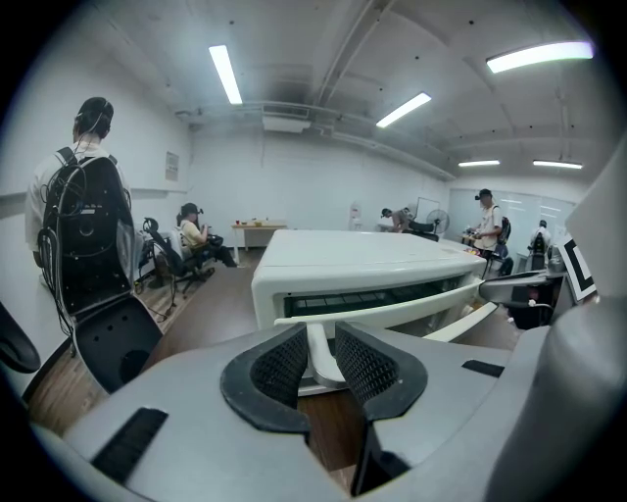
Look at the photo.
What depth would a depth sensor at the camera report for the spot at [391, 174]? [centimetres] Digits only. 371
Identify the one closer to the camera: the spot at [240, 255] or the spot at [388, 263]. spot at [388, 263]
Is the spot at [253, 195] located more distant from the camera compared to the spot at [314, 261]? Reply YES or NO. YES
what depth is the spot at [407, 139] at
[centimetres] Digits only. 313
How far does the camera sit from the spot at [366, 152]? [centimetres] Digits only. 341
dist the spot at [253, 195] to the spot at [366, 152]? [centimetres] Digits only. 310
